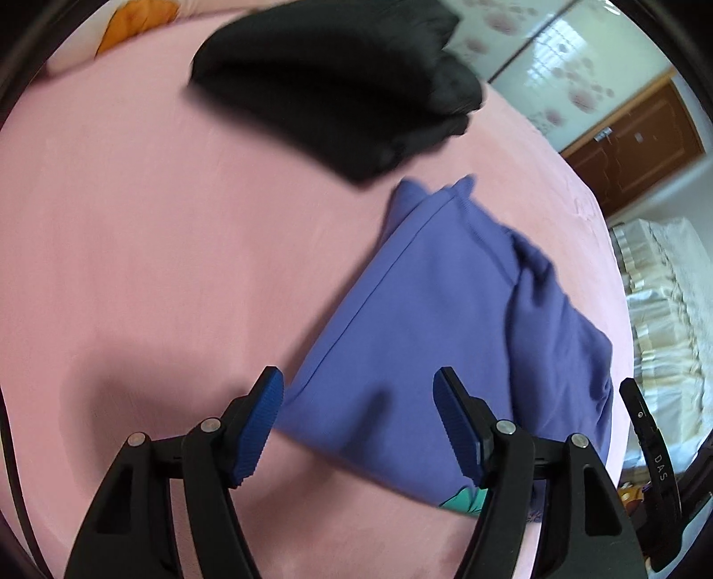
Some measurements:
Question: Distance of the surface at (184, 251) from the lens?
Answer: 176 mm.

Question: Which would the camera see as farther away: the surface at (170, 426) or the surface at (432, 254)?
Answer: The surface at (432, 254).

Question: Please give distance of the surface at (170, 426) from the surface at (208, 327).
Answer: 72 mm.

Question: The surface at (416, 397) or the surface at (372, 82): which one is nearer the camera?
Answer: The surface at (416, 397).

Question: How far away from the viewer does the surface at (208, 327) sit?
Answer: 165 mm.

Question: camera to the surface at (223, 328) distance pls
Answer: 169 mm.

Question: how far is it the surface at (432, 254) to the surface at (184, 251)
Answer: 187 mm.

